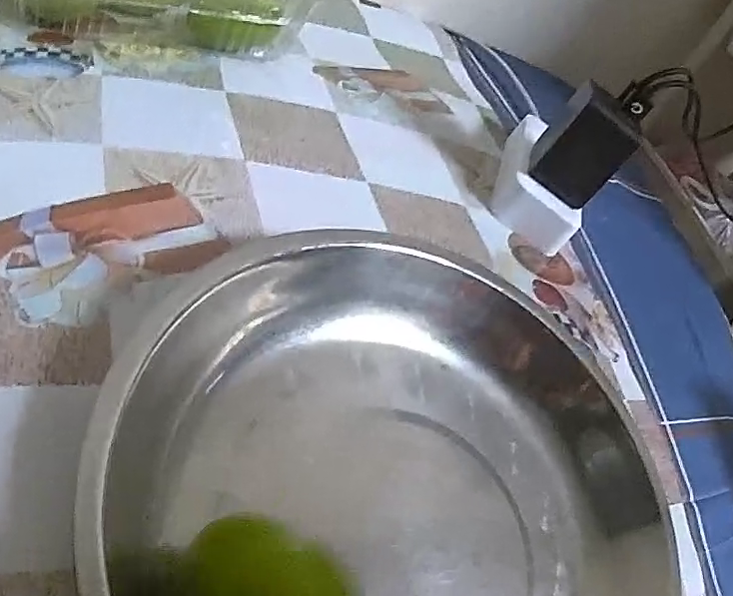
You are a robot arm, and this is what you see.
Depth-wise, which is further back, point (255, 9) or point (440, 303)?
Of point (255, 9) and point (440, 303), the one farther from the camera is point (255, 9).
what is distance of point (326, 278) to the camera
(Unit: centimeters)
The camera is separated from point (326, 278) by 22.9 cm.
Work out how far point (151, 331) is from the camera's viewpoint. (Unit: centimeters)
The distance between the camera and point (151, 331) comes out to 17.0 cm.
